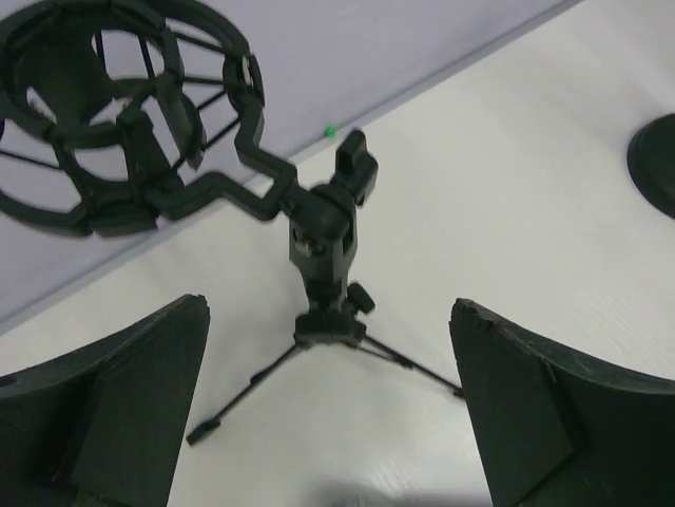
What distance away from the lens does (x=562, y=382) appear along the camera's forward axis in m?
0.077

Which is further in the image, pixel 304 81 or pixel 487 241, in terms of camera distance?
pixel 487 241

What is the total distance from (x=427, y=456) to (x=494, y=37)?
0.391 m

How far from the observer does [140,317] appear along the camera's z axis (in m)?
0.302

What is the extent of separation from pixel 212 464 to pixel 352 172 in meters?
0.231

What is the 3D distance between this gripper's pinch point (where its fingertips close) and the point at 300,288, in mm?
163

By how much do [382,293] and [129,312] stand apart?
18.7cm

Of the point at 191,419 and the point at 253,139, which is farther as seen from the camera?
the point at 191,419

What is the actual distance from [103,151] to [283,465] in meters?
0.229

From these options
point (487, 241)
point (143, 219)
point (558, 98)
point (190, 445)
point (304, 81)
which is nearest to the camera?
point (143, 219)

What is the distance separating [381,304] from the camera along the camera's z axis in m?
0.306

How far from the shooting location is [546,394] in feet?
0.272

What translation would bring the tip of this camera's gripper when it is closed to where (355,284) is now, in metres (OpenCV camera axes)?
(0.014, -0.001, 0.101)

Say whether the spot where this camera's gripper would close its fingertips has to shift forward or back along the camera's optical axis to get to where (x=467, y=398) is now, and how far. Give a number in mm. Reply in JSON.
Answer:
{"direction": "back", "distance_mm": 19}

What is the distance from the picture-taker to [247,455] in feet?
0.880

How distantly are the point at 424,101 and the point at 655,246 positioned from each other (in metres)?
0.224

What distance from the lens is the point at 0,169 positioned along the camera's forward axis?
22.0 centimetres

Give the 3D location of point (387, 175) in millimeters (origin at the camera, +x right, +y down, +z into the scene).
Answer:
(41, -67, 347)

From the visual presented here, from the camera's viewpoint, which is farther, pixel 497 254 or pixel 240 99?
pixel 497 254

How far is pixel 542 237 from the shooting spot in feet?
1.071

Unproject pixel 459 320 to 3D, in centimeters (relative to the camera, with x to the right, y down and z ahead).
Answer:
(4.1, 2.2, 13.9)

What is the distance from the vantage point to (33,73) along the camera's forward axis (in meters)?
0.122

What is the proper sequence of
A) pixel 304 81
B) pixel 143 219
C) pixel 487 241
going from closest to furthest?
pixel 143 219 < pixel 304 81 < pixel 487 241

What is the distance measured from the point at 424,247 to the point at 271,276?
0.393 ft

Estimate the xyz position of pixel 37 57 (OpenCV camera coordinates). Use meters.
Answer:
(-0.090, -0.059, 0.122)

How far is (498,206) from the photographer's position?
33.6 centimetres

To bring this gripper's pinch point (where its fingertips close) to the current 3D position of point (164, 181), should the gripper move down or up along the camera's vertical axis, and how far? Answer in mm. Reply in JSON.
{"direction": "up", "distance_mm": 41}
